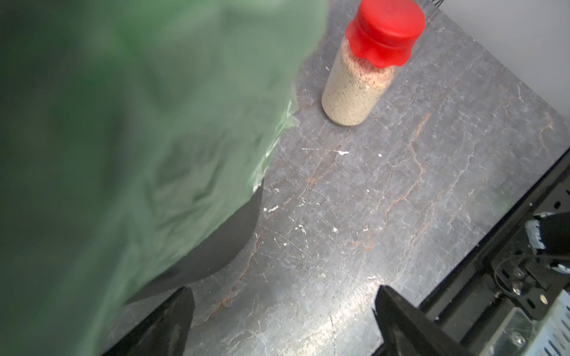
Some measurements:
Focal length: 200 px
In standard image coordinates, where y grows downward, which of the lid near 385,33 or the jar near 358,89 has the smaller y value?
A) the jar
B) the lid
B)
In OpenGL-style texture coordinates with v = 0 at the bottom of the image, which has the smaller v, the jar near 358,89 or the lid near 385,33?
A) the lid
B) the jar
B)
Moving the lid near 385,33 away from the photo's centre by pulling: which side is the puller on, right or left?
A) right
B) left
A)
